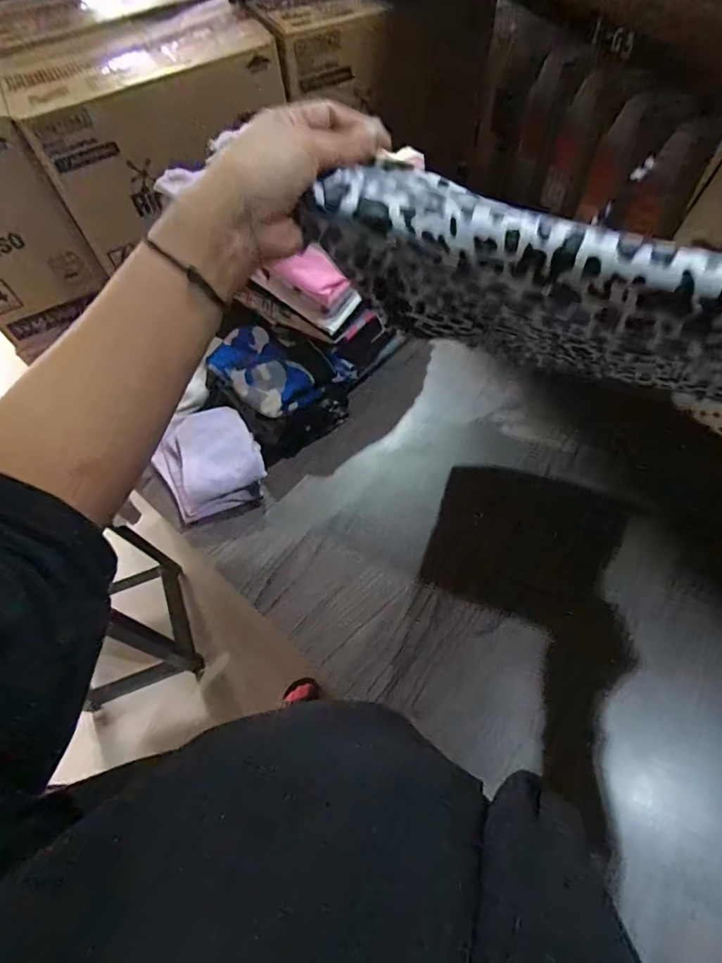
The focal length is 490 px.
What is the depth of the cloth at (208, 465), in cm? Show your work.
Opposite edges: (161, 478), (258, 444)
True size ≈ 14.1 cm
Size in pixels = √((258 - 161)² + (478 - 444)²) = 103 px
Distance = focal length · true size / size in pixels = 490 · 14.1 / 103 = 67.1 cm
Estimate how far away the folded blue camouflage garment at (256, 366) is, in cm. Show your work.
Opposite edges: (228, 335), (307, 404)
True size ≈ 14.8 cm
Size in pixels = √((307 - 228)² + (404 - 335)²) = 105 px
Distance = focal length · true size / size in pixels = 490 · 14.8 / 105 = 69.1 cm
